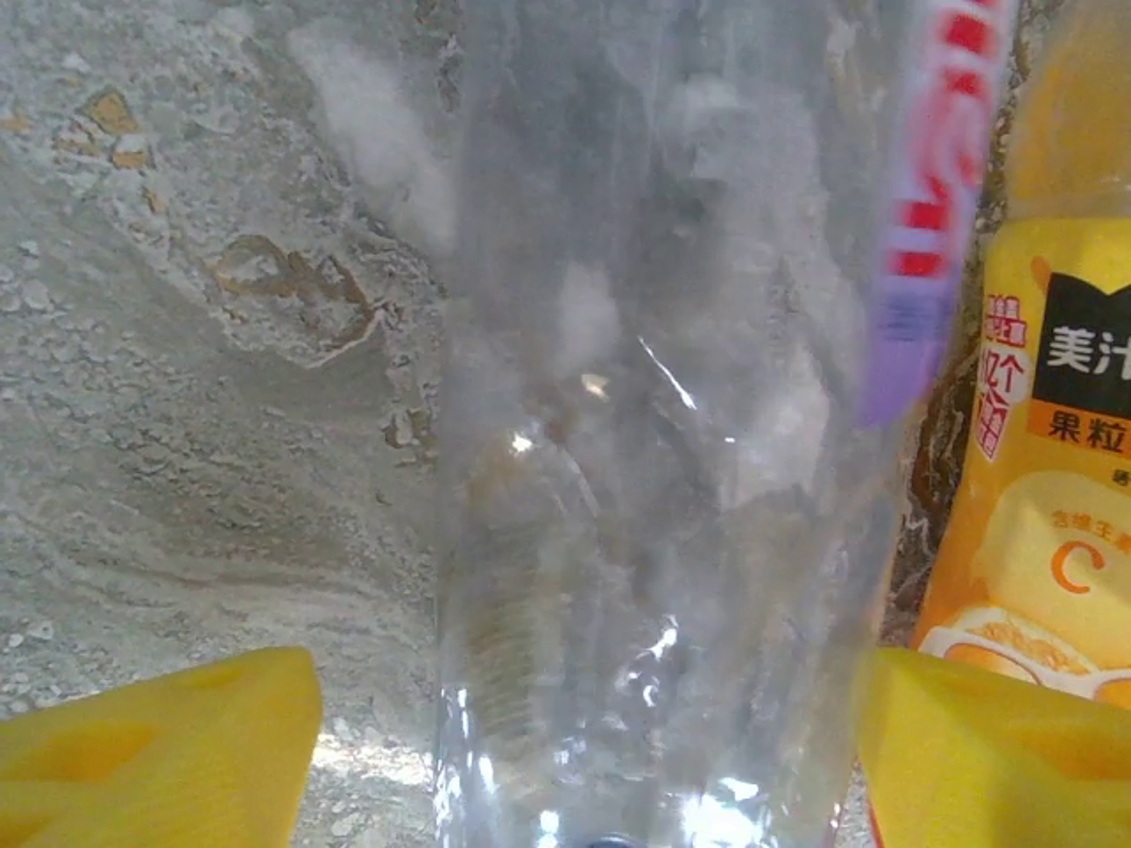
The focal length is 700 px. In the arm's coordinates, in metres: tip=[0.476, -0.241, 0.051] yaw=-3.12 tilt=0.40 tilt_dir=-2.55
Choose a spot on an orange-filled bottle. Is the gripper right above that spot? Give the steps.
Orange-filled bottle: pixel (1043, 442)
Spot straight below the gripper: (528, 594)
Gap right in the image ~ 0.070 m
Gap up in the image ~ 0.029 m
Image right, in the arm's axes = (cos(yaw), sin(yaw)) = (cos(-3.12), sin(-3.12)) = (-1.000, -0.022)
Image up, in the arm's axes = (-sin(yaw), cos(yaw)) = (0.022, -1.000)
Move = gap right * image right + gap up * image up = 0.070 * (-1.000, -0.022) + 0.029 * (0.022, -1.000) = (-0.069, -0.031) m
Goal = tip + move = (0.476, -0.241) + (-0.069, -0.031) = (0.407, -0.272) m
Distance to move = sqrt((-0.069)**2 + (-0.031)**2) = 0.076 m
Lined up (within 0.02 m)? 0.076 >= 0.02, so no
